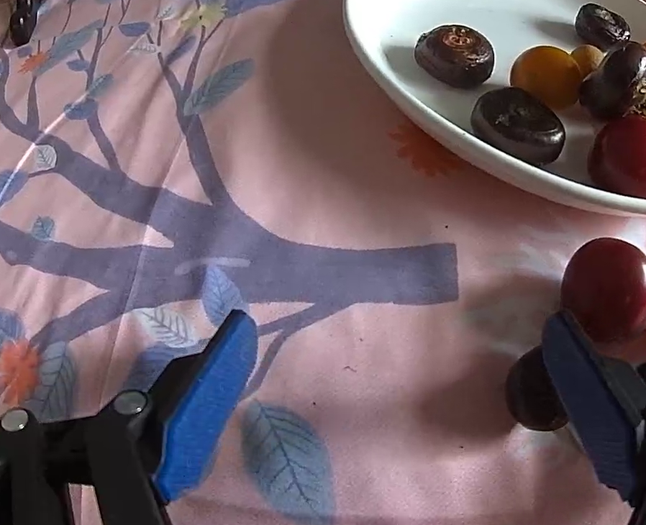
What is the depth separation between pixel (602, 85) and pixel (160, 84), the farther of the two?
A. 7.3 cm
B. 4.0 cm
A
What is the depth separation between pixel (165, 439) and pixel (41, 313), the farther of the two?
A. 7.9 cm
B. 13.8 cm
A
What is the depth separation between pixel (341, 492) and pixel (310, 262), the farther of the two?
A. 8.6 cm
B. 3.9 cm
C. 5.8 cm
D. 2.6 cm
B
Please report the distance between the lens and pixel (437, 498).
A. 23.9 cm
B. 12.2 cm
C. 46.5 cm
B
